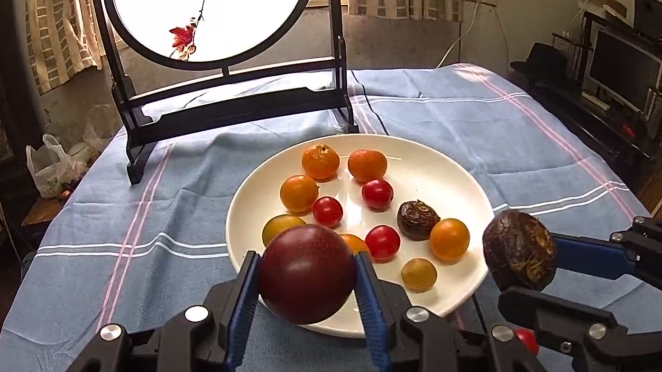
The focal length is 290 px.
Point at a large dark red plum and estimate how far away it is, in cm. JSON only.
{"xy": [306, 274], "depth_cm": 10.0}
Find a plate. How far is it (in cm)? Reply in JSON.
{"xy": [419, 172], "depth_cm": 32.5}
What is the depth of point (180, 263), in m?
0.266
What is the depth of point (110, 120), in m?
1.029
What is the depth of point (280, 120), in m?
0.488
